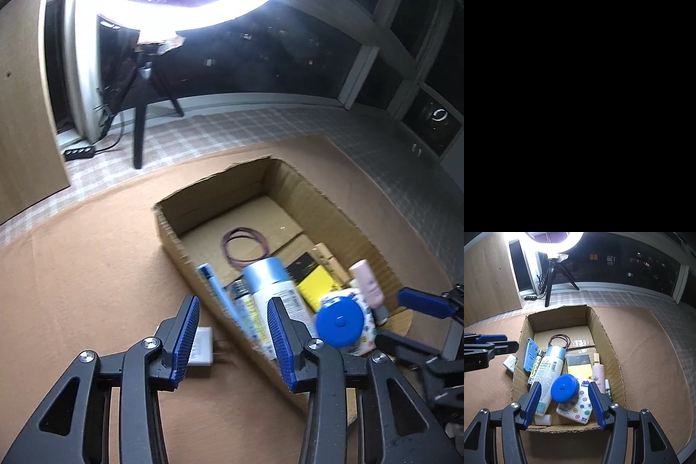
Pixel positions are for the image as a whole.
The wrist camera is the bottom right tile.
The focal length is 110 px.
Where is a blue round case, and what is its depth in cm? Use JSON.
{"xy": [565, 389], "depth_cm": 16.4}
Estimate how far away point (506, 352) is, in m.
0.137
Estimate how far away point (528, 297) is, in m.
0.448
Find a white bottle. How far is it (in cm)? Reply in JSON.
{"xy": [548, 373], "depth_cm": 19.8}
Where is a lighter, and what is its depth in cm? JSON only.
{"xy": [535, 367], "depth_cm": 21.6}
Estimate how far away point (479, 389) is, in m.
0.231
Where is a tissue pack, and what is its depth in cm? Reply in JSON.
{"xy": [580, 406], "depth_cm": 15.7}
